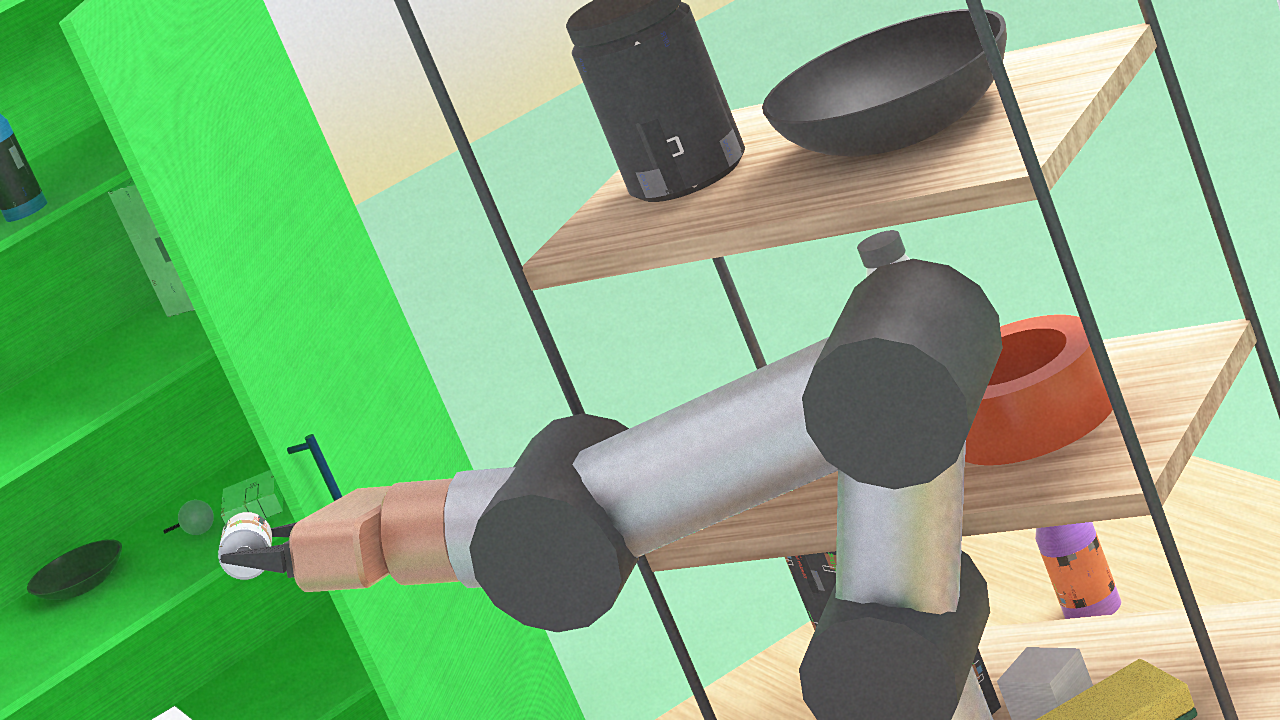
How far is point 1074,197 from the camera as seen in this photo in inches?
195.27

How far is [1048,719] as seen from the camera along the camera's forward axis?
201.1cm

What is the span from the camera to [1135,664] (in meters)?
2.033

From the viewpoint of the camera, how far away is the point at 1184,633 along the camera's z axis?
2100 millimetres

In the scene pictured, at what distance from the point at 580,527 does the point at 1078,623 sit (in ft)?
1.633

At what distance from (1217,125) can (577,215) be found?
3175mm

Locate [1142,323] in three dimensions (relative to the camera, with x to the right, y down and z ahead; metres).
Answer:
(0.731, -0.053, 4.396)

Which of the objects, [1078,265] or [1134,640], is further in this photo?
[1078,265]

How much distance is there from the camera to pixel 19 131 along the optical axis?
3.658m

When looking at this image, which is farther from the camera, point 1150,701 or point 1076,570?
point 1076,570

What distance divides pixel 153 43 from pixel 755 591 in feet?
4.152

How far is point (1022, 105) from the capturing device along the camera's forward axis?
6.131 ft

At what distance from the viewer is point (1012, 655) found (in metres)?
2.164

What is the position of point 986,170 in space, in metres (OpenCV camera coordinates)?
(0.205, -0.112, 1.787)

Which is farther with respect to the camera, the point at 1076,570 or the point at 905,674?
the point at 1076,570

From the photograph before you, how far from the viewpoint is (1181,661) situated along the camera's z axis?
206.7 cm

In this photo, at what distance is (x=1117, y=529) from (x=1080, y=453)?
423 millimetres
